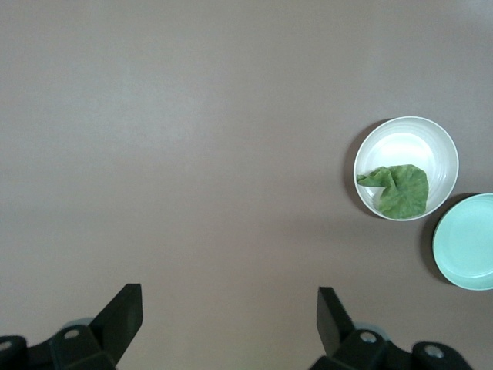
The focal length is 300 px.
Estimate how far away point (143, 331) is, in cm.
63.4
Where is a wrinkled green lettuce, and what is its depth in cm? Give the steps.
Location: (404, 196)
Opposite edges: (391, 166), (395, 218)
Size in the image = √((395 − 391)² + (218 − 166)²) = 52 px
True size ≈ 10.0 cm
Distance = focal length × true size ÷ size in the image = 300 × 10.0 ÷ 52 = 57.7 cm
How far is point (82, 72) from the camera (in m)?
0.556
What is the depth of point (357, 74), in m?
0.558
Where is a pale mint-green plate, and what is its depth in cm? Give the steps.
Location: (463, 239)
Opposite edges: (462, 200), (462, 287)
Size in the image = 287 − 200 = 87 px
True size ≈ 18.0 cm
Distance = focal length × true size ÷ size in the image = 300 × 18.0 ÷ 87 = 62.1 cm
